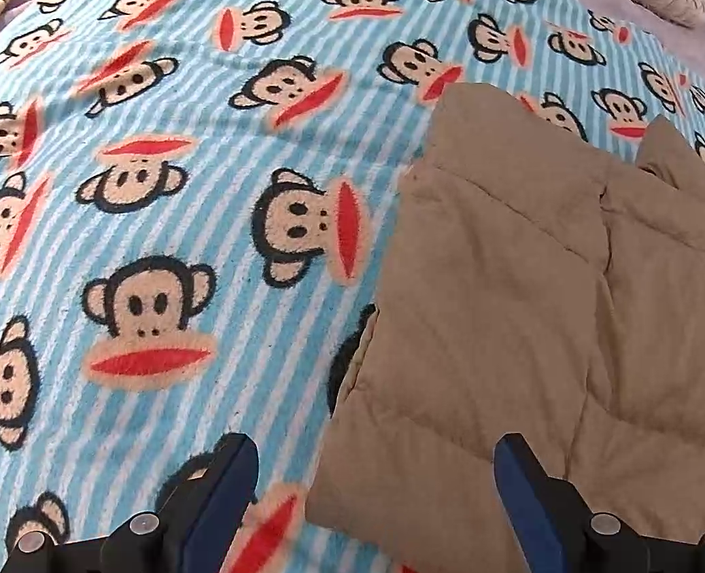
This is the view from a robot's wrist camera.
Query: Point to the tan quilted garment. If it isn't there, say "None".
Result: column 608, row 329
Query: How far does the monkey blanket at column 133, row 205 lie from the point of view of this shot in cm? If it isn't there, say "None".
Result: 23.1
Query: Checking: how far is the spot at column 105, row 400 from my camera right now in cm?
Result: 18.7
